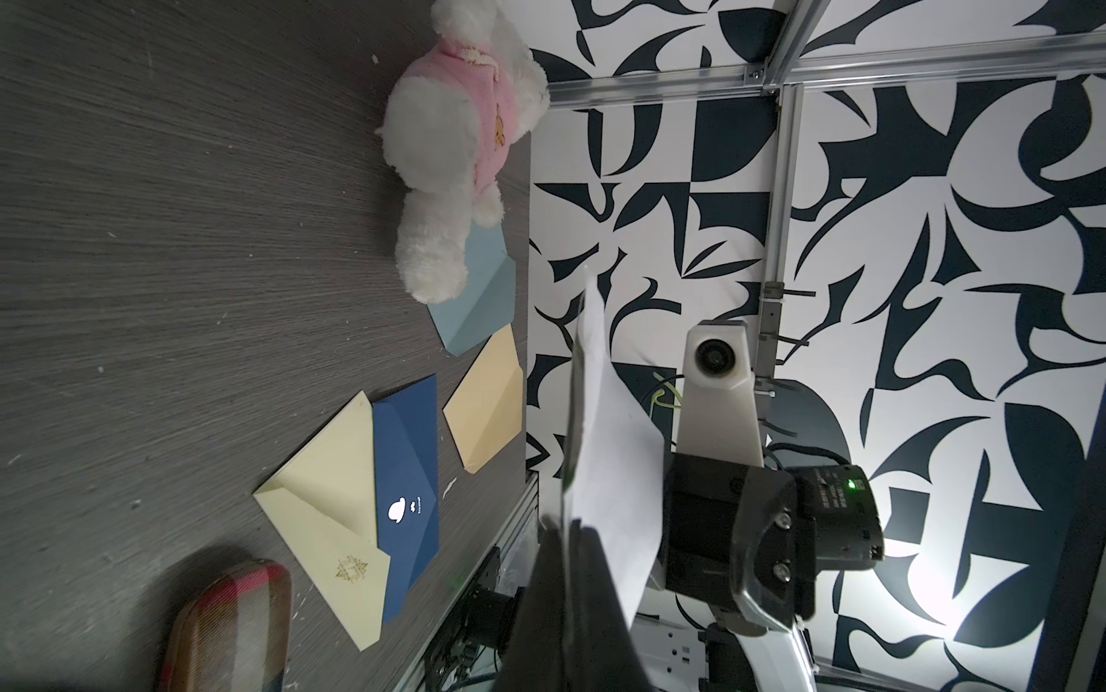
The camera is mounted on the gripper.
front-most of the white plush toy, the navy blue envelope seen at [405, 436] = The white plush toy
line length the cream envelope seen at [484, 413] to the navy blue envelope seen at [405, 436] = 20.5 centimetres
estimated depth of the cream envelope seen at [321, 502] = 31.9 centimetres
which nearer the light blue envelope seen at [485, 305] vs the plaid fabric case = The plaid fabric case
